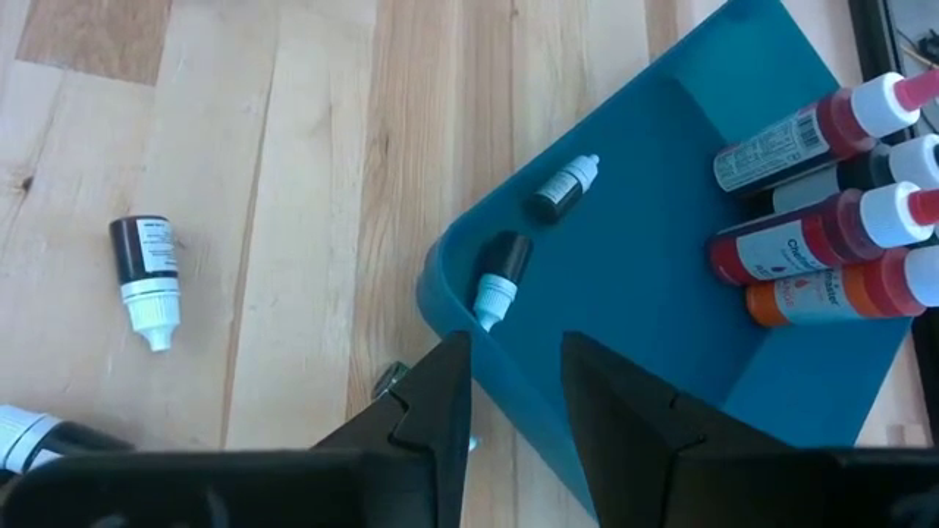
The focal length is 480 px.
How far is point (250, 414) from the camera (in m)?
0.184
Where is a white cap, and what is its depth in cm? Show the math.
Location: (891, 228)
Opposite edges: (887, 185), (903, 244)
Span in the image = sqrt((903 - 887)^2 + (244 - 185)^2) = 61 px
Actual span ≈ 2.7 cm
Distance = focal length * actual span / span in the image = 480 * 2.7 / 61 = 21.2 cm
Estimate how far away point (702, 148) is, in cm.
30.4
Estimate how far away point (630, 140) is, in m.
0.283
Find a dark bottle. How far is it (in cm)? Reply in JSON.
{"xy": [555, 197], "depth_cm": 23.0}
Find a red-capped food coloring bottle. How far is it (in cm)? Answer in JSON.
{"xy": [882, 288], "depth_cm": 22.1}
